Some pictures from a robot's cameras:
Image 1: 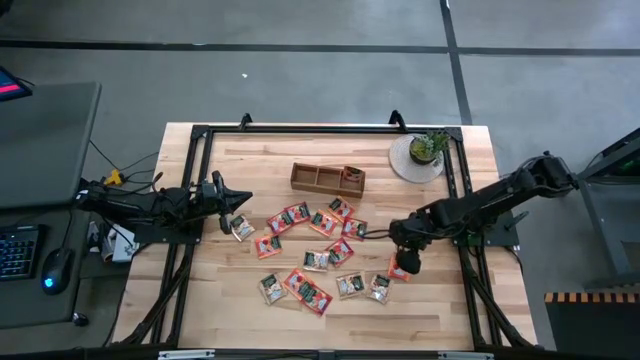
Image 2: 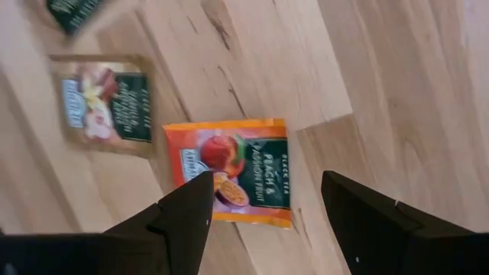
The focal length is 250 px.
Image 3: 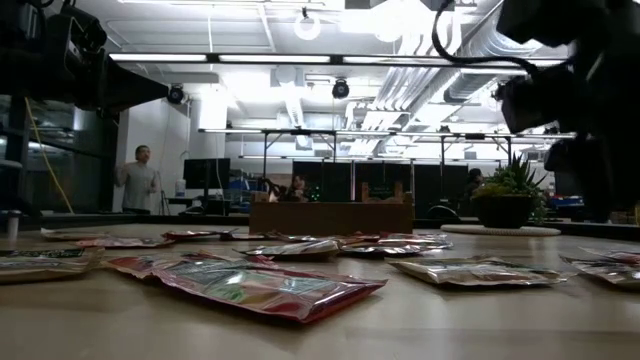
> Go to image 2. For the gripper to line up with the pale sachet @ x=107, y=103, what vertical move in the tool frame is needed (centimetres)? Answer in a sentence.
The gripper's vertical error to the pale sachet @ x=107, y=103, expressed in its own frame, is 2.0 cm up.
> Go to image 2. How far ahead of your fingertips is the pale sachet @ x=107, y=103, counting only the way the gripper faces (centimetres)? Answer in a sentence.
The fingertips would draw even with the pale sachet @ x=107, y=103 after a forward move of 6.2 cm.
